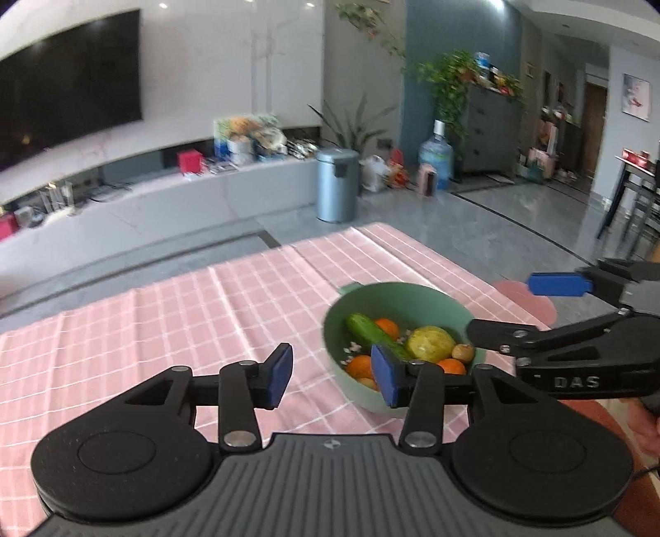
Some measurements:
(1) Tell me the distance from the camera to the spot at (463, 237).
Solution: About 161 cm from the camera.
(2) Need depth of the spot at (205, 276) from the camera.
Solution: About 55 cm from the camera.
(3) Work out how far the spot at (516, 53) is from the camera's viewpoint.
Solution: About 244 cm from the camera.
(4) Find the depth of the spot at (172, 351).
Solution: 39 cm or so.
